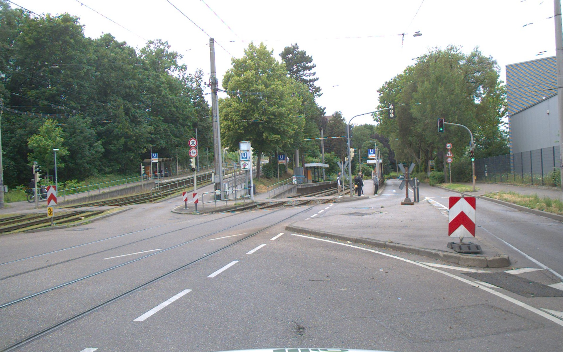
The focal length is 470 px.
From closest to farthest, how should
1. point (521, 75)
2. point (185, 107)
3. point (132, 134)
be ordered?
point (521, 75) < point (132, 134) < point (185, 107)

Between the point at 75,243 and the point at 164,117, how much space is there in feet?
188

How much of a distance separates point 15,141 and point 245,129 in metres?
22.6

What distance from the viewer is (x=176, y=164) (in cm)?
7540

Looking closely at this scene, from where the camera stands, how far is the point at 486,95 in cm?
6480

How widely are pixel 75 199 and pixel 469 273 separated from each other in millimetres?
38872

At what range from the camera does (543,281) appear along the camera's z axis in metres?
6.95

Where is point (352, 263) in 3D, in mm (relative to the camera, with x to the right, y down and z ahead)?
(1174, 1520, 8378)

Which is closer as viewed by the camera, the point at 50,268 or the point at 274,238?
the point at 50,268

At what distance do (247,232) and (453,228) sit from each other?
679 centimetres

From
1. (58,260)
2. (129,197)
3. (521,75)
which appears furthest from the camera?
(521,75)

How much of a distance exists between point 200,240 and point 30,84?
55.2 meters

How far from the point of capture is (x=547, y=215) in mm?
17538

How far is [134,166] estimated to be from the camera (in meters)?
68.3

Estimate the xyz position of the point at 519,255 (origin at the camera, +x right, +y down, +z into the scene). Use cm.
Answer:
(457, 153, 927)

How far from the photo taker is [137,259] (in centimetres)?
1005

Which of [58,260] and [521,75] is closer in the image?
[58,260]

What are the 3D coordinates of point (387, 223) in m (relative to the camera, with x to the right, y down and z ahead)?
(3.04, 1.45, 14.15)

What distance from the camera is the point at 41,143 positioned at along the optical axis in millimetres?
44720

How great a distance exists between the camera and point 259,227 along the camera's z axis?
1528cm

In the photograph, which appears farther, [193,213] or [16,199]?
[16,199]

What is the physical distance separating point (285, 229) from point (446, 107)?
137ft

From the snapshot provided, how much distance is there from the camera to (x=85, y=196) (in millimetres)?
42837
